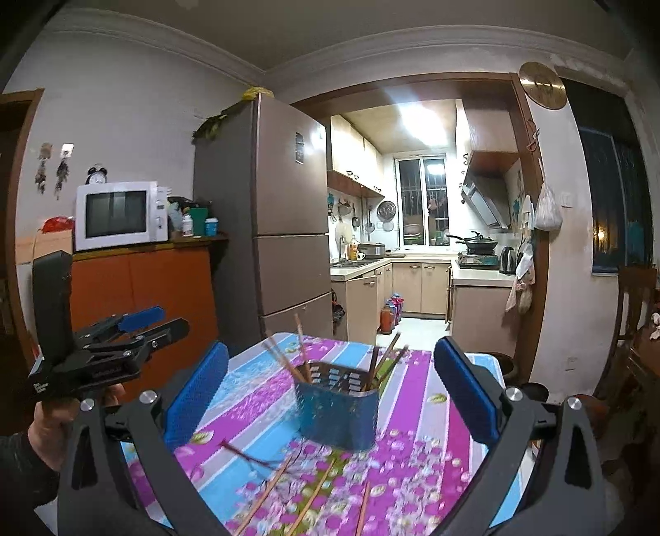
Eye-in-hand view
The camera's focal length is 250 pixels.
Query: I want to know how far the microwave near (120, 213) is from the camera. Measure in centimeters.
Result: 67.1 cm
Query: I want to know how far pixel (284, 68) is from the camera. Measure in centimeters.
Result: 156.1 cm
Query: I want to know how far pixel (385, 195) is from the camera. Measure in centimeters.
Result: 343.4 cm
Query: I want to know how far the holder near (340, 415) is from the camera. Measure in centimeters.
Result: 34.7 cm
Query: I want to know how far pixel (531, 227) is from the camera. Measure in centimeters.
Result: 108.1 cm
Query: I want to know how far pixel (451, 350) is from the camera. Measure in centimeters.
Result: 9.9 cm
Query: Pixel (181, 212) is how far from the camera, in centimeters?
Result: 101.6 cm
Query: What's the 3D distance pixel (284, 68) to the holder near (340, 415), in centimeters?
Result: 230.3 cm
